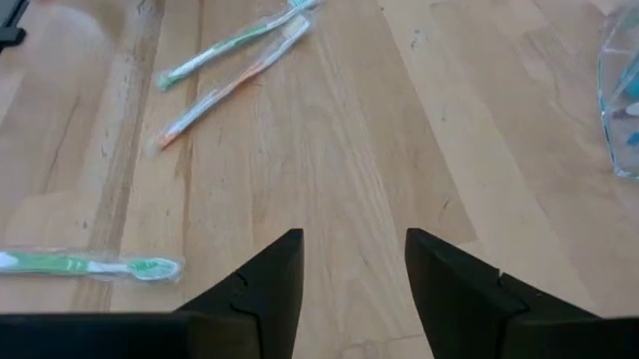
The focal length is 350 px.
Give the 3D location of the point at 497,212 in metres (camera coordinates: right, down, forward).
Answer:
(0.114, 0.021, 0.224)

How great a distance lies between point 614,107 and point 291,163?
0.787ft

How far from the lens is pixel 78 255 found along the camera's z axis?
0.779 feet

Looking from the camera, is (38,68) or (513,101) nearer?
(513,101)

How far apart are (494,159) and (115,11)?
43.1 cm

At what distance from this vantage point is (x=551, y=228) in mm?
214

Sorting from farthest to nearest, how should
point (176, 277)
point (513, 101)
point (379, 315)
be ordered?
1. point (513, 101)
2. point (176, 277)
3. point (379, 315)

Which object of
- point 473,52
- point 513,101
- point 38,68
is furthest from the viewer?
point 38,68

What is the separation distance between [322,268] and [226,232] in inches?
2.76

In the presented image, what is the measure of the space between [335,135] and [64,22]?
364 millimetres

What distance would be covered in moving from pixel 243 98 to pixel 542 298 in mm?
279

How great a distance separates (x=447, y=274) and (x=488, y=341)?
17 mm

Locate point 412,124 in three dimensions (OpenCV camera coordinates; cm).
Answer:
(7.1, -4.2, 27.0)

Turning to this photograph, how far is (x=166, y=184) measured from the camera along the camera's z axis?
0.263 meters

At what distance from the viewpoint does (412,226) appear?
0.225 meters

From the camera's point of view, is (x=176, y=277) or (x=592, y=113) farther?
(x=592, y=113)

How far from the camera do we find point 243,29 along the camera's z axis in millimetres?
357

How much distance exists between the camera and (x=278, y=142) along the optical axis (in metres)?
0.274

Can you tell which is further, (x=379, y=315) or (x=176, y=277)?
(x=176, y=277)

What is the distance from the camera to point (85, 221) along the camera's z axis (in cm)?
25.2

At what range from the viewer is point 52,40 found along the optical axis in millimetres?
385

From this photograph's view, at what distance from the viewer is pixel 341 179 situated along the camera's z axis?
0.250 meters

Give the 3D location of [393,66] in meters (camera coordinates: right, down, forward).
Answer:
(0.064, -0.098, 0.307)
